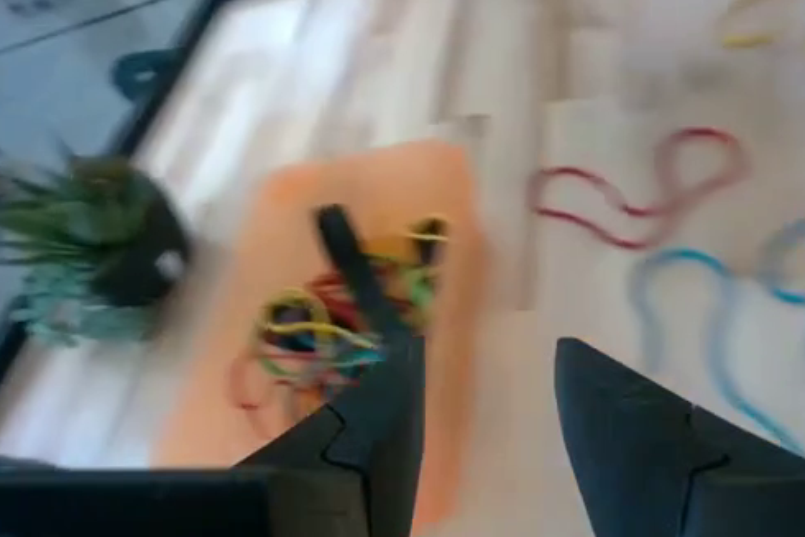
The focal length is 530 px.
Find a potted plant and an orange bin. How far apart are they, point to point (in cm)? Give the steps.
Potted plant: at (86, 220), depth: about 30.9 cm
Orange bin: at (403, 183), depth: about 30.1 cm
Offset in the image plane: about 18.8 cm
Depth offset = 30.9 - 30.1 = 0.8 cm
Straight-line distance = sqrt(offset in the image plane^2 + depth offset^2) = sqrt(18.8^2 + 0.8^2) = 18.8 cm
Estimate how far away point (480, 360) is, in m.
0.273
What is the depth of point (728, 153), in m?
0.287
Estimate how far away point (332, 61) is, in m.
0.480
